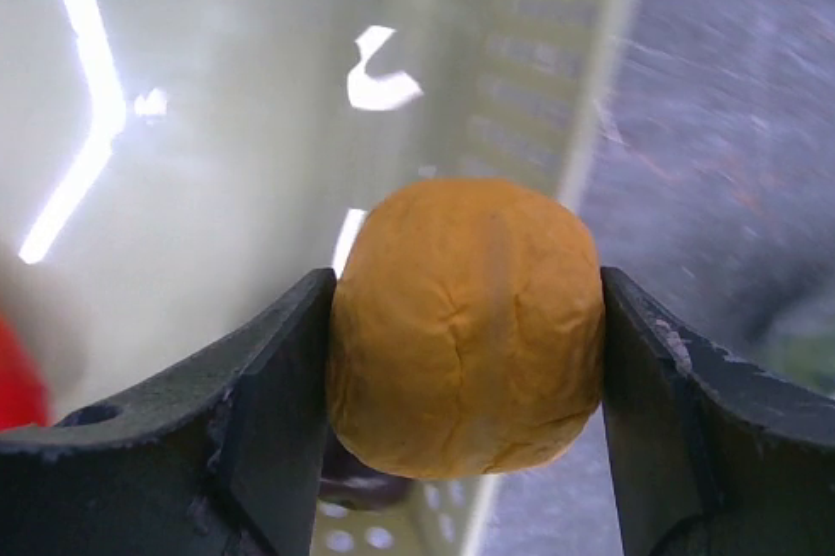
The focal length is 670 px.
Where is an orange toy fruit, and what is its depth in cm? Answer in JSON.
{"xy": [463, 300], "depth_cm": 11.1}
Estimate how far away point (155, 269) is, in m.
0.234
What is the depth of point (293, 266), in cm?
25.2
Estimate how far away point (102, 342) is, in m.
0.235
